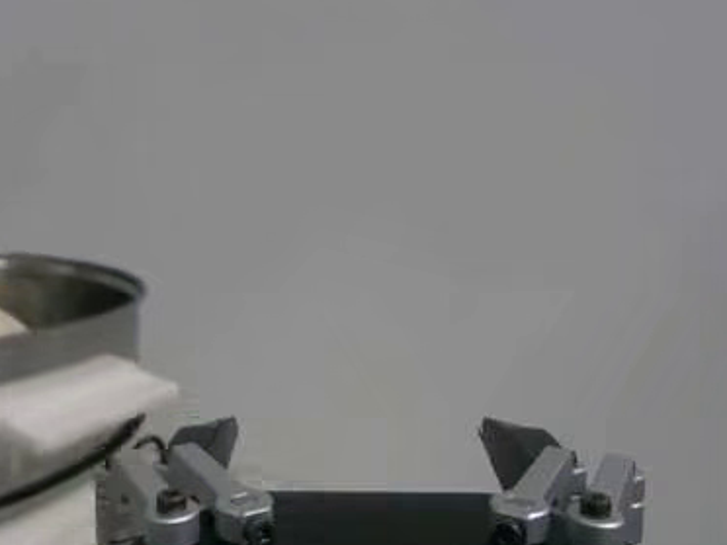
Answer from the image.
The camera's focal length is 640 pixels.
Of the white side handle located at 63,411 and the spot at 278,227, the camera is farther from the spot at 278,227.
The spot at 165,399 appears at a camera distance of 28.6 centimeters.
The estimated depth of the spot at 184,379 from the camera is 63.8 centimeters.
A straight line from the white side handle located at 63,411 to the spot at 278,227 would be 36.7 centimeters long.
The distance from the camera to the spot at 714,2 is 46.5 centimeters.
Weighing the spot at 251,518 against the spot at 405,12 for camera distance, the nearer is the spot at 251,518.
Measured from the camera, the spot at 581,368 is 51.5 centimeters away.
